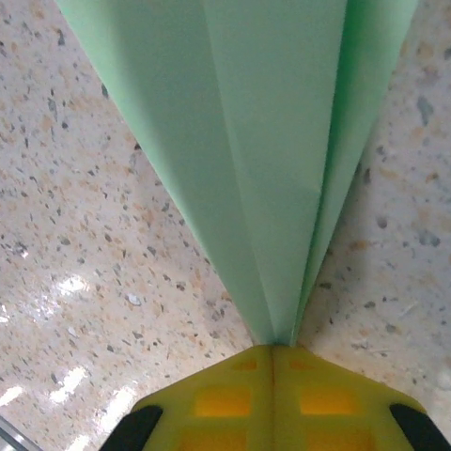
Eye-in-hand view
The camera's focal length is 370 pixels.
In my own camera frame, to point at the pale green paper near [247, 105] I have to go up.
